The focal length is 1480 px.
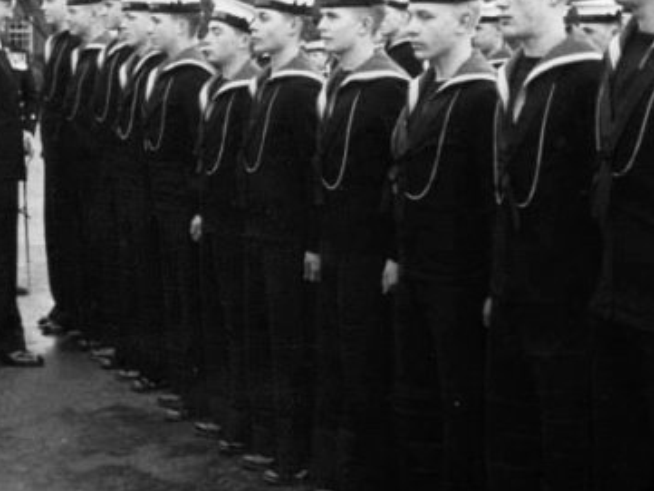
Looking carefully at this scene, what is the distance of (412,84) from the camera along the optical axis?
6303mm

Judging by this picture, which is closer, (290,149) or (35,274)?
(290,149)

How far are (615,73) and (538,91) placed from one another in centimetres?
51

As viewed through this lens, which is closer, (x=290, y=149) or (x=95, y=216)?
(x=290, y=149)

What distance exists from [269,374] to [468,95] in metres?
2.13

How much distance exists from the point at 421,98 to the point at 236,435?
2438 mm

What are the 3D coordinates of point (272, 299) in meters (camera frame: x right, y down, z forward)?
(-0.26, 0.26, 7.18)

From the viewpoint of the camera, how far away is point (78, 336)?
10859 mm

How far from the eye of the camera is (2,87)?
9950mm

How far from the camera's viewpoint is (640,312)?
15.1 ft

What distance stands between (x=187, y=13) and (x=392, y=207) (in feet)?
10.3

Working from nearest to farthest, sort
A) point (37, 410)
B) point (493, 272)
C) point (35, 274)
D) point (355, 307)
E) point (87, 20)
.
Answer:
point (493, 272)
point (355, 307)
point (37, 410)
point (87, 20)
point (35, 274)

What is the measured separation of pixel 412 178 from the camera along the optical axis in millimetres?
5970

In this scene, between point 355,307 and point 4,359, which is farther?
point 4,359

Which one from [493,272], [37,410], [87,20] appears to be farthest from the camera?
[87,20]

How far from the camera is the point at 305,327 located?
7.16m

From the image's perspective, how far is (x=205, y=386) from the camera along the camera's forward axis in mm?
8214

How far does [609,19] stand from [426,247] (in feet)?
13.3

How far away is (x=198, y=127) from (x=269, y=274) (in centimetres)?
154

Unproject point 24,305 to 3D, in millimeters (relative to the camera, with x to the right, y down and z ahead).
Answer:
(-2567, 507, 12535)

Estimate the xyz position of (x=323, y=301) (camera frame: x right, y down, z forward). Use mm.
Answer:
(-17, 256, 6777)

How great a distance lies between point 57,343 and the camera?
10.8 m

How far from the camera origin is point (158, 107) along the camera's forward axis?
28.3 ft
